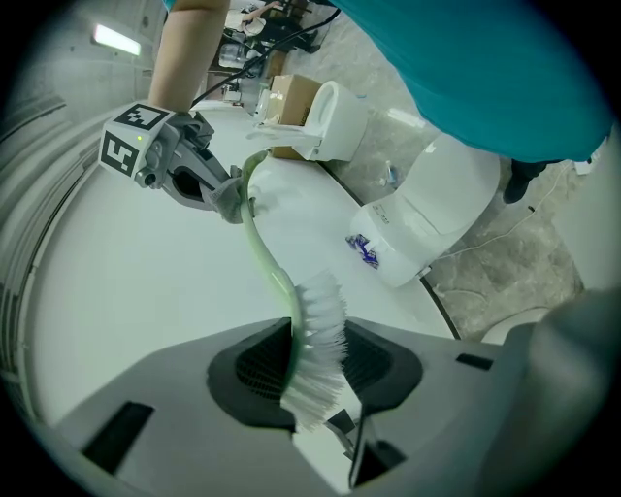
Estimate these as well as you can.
[request] distance from camera to the point at [337, 355]?
[A] 154 millimetres [B] 95 millimetres
[reply] [B] 95 millimetres
[request] How far off is the point at [271, 330] from whoever took this picture?
[A] 92 millimetres [B] 43 millimetres [C] 198 millimetres
[reply] [A] 92 millimetres
[request] So how far away from us is the point at [315, 128] in this picture?
[A] 1056 millimetres [B] 1532 millimetres
[reply] [A] 1056 millimetres
[request] How far back from the lens is the point at [218, 231]?
[A] 1279 millimetres [B] 662 millimetres [C] 2469 millimetres
[reply] [B] 662 millimetres
[request] What depth would a depth sensor at the camera report for the point at [345, 222]?
[A] 1029 millimetres [B] 1712 millimetres
[reply] [A] 1029 millimetres
[request] The point at [211, 261]: more than 1000 millimetres from the lens or not?
[A] No [B] Yes
[reply] [A] No
